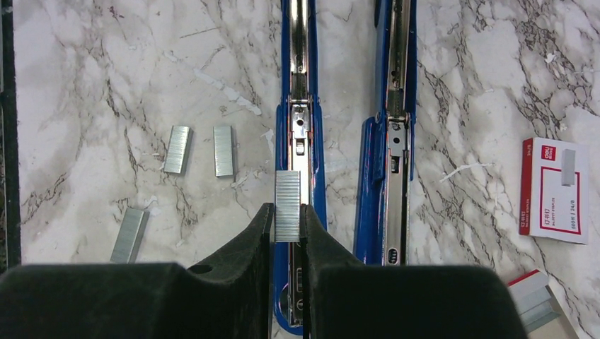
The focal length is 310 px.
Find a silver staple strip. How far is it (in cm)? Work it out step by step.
Position in the image: (286, 176)
Edge pixels: (287, 171), (287, 241)
Size in the image = 241 - 171 = 70 px
Real size ≈ 3.4 cm
Distance = focal length · real size / size in the image = 310 · 3.4 / 70 = 15.1 cm
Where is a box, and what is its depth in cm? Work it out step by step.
Position in the image: (555, 159)
Edge pixels: (553, 238), (557, 141)
Size in the image = √((557 - 553)² + (238 - 141)²) = 97 px
Real size ≈ 6.7 cm
Distance = focal length · real size / size in the image = 310 · 6.7 / 97 = 21.4 cm
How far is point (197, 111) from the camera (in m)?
0.221
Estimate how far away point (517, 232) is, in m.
0.210
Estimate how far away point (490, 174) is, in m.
0.217
